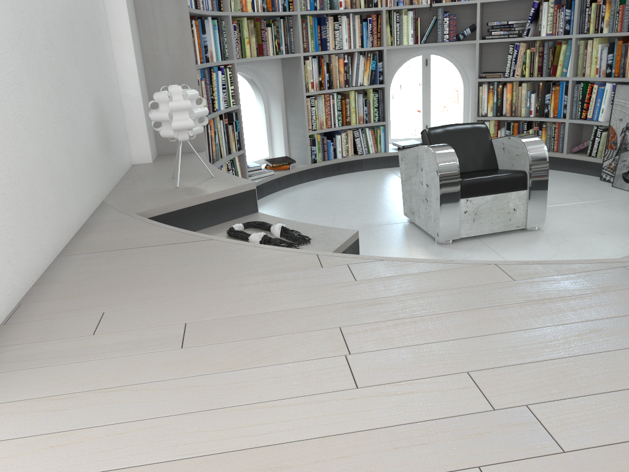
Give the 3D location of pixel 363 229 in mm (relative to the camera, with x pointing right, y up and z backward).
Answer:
(373, -75, -4159)

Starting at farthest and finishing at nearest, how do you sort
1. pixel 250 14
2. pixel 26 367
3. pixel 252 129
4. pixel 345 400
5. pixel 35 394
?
1. pixel 252 129
2. pixel 250 14
3. pixel 26 367
4. pixel 35 394
5. pixel 345 400

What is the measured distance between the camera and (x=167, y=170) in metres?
3.36

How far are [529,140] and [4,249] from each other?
10.8ft

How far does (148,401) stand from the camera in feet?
3.80

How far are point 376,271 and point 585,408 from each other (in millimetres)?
773

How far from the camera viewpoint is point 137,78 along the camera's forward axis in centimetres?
346

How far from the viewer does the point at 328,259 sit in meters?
1.84

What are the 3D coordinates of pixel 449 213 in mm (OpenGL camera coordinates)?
(907, 41, -3664)

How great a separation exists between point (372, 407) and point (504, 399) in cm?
26

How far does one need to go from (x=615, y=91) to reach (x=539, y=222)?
178 cm

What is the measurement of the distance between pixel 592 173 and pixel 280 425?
16.3ft

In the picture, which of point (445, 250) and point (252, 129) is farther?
point (252, 129)

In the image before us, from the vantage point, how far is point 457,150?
13.4 feet

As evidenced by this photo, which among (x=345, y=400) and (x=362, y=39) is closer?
(x=345, y=400)

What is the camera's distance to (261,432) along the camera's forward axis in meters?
1.04

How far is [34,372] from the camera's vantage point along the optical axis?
1.30 metres

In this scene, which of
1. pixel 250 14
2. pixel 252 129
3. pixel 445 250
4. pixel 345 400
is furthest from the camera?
pixel 252 129

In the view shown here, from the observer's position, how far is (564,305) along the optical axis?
4.69 ft

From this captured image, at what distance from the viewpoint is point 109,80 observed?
320 cm

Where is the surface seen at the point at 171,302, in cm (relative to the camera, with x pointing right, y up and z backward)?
(-42, -24, -161)

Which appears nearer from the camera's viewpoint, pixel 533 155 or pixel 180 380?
pixel 180 380

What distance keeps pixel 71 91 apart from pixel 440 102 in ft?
100
